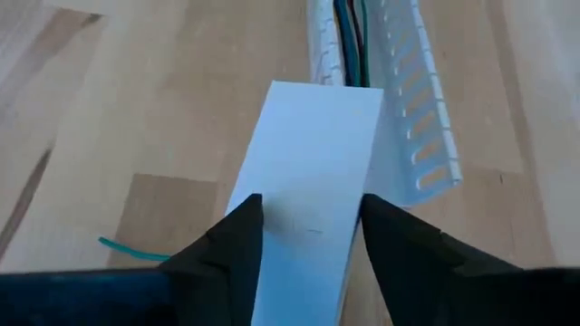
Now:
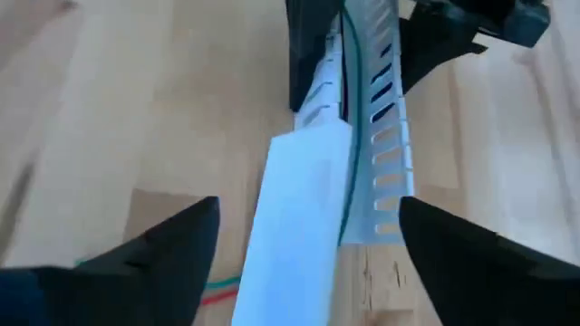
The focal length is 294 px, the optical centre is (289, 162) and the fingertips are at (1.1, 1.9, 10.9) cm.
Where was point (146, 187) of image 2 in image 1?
[147, 172]
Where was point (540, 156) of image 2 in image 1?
out of view
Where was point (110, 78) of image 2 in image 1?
[120, 74]
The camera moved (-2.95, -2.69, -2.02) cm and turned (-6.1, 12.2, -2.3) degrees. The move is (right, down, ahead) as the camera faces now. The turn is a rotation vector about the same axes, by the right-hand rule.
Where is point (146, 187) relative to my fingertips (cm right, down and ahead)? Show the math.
Match in image 1: (147, 172)
Lens distortion: small
With the camera's turn undone = (147, 172) rotated by (6.1, -12.2, 2.3) degrees = (59, 132)
Parallax in x = 59 - 146 = -87 px
Pixels from centre = 59 - 289 = -230 px
Depth = (focal length · move right - pixels from centre · move ahead) / parallax = (294 · (-2.95) - (-230) · (-2.02)) / (-87) = (-867.3 - 464.6) / (-87) = -1331.9 / (-87) = 15.3 cm
Right of the camera = (x - centre x) · depth / focal length = (146 - 289) · 15.3 / 294 = -7.4 cm
Down from the camera = (y - centre y) · depth / focal length = (187 - 162) · 15.3 / 294 = 1.3 cm
From the fingertips = (right, down, depth) - fingertips = (-7.4, 1.3, 15.3) - (1.1, 1.9, 10.9) = (-8.5, -0.6, 4.4) cm
Would the fingertips close on that exact spot? no
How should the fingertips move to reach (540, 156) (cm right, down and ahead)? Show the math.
Match in image 1: out of view, so can't triangulate
Depth by eye ≈ 25.5 cm
Right of the camera ≈ 22.1 cm
Down from the camera ≈ -0.6 cm
From the fingertips = (right, down, depth) - fingertips = (22.1, -0.6, 25.5) - (1.1, 1.9, 10.9) = (21.0, -2.5, 14.6) cm
Would the fingertips close on that exact spot? no
